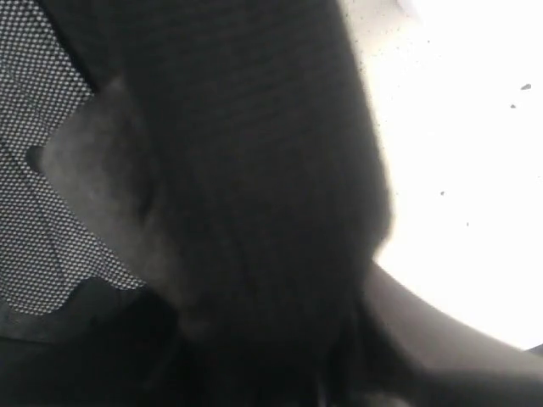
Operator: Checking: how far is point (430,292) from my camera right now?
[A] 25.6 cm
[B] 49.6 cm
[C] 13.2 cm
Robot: [A] 25.6 cm
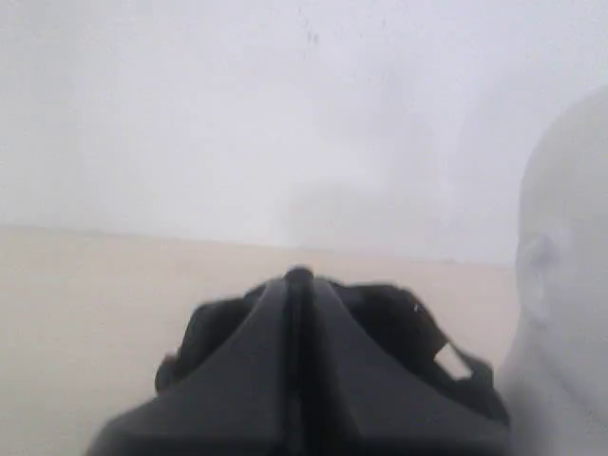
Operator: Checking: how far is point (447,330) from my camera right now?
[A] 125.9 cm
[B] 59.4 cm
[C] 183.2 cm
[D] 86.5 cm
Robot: [B] 59.4 cm
